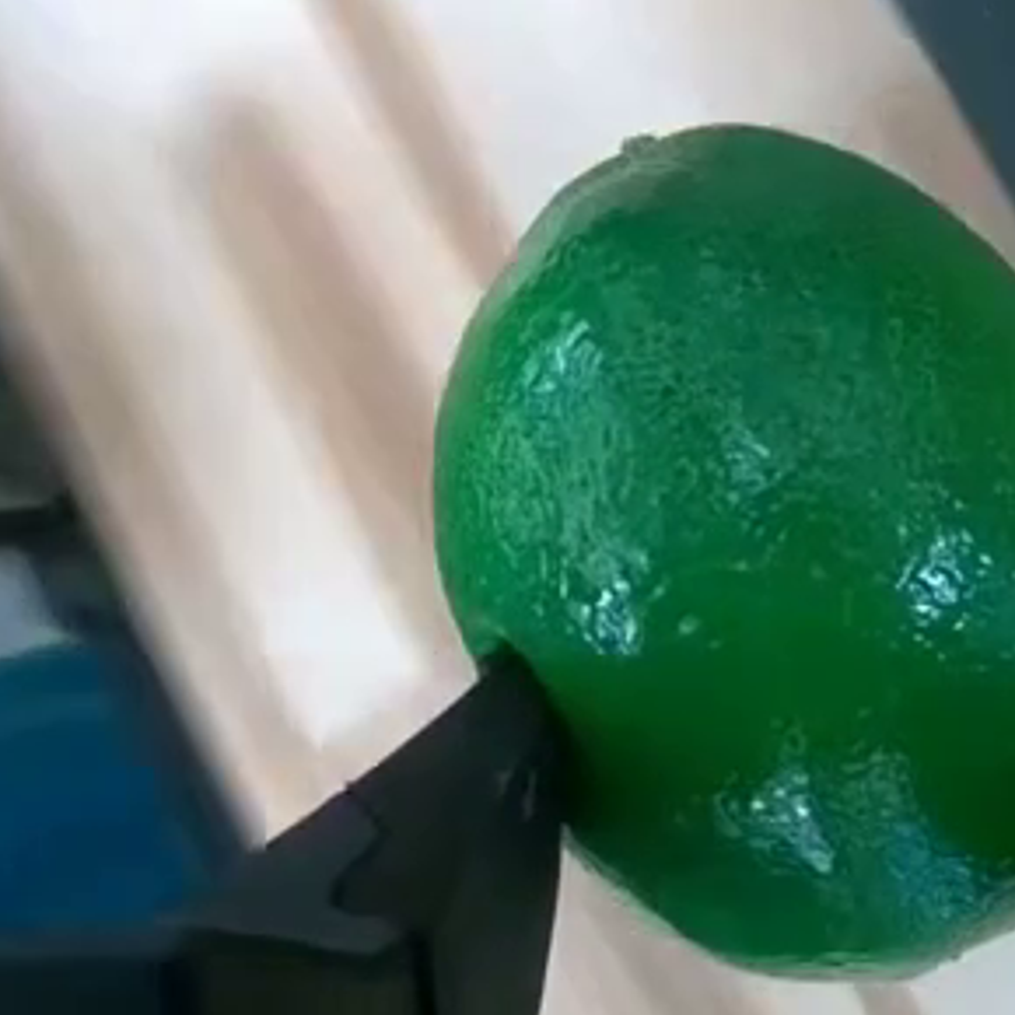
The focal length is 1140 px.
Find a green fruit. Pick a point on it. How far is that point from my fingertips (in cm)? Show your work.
Where the fingertips would meet: at (780, 704), depth: about 10.9 cm
Green fruit: at (792, 516), depth: about 8.9 cm
Forward = object depth - fingertip depth = 8.9 - 10.9 = -2.0 cm
Right of the fingertips: about -0.1 cm
Down from the fingertips: about -1.8 cm
Total distance = sqrt(forward^2 + right^2 + down^2) = sqrt((-2.0)^2 + (-0.1)^2 + (-1.8)^2) = 2.7 cm
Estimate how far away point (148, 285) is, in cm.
21.6
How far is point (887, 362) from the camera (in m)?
0.091
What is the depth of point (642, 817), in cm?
9.7
